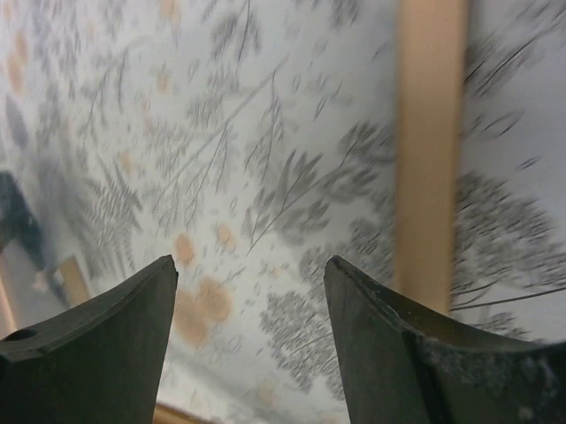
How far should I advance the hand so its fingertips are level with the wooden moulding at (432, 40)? 4.2 cm in the pointing direction.
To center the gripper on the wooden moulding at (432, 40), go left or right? Pretty sure it's right.
